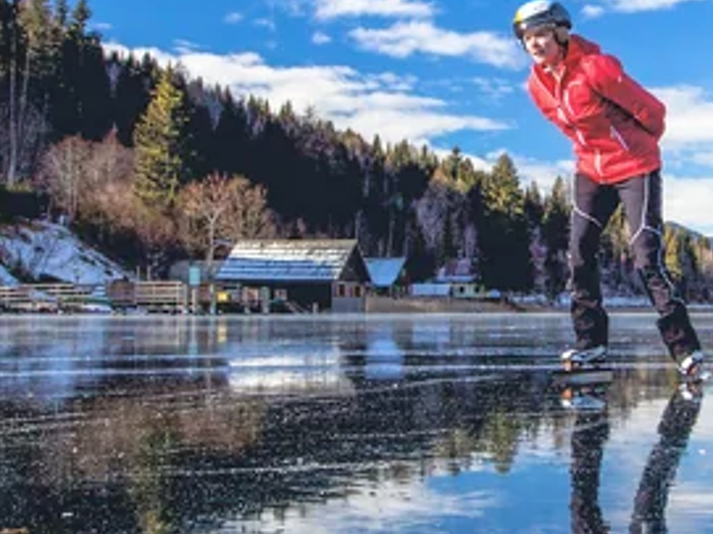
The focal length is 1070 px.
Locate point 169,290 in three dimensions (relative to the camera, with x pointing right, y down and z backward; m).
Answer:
(-6.75, 0.95, -42.92)

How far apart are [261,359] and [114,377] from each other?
9.71 feet

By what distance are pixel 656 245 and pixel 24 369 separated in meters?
5.40

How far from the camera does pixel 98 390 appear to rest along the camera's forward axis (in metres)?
7.18

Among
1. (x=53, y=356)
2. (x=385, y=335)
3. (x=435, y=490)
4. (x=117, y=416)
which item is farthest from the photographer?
(x=385, y=335)

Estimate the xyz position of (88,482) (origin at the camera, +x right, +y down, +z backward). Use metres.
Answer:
(-0.80, 0.68, -3.53)

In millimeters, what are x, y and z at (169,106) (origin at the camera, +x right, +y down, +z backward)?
(-11732, -10587, -75319)

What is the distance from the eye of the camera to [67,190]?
72879mm

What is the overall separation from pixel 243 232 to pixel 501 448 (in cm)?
7060

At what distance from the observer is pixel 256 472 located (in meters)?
3.69

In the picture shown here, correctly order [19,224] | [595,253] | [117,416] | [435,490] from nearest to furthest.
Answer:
[435,490], [117,416], [595,253], [19,224]

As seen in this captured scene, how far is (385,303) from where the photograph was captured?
59.6 metres

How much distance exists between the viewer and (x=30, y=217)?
64.7 metres

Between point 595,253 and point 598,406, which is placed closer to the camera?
point 598,406

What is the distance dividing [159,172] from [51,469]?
73085 mm

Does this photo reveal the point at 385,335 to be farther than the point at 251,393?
Yes

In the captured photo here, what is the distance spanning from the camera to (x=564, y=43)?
604cm

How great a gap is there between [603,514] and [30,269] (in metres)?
57.9

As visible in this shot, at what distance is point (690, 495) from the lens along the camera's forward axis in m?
3.05

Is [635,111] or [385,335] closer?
[635,111]

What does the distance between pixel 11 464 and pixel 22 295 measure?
125 ft

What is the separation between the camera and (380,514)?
2.92 metres

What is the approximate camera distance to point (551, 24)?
594 cm
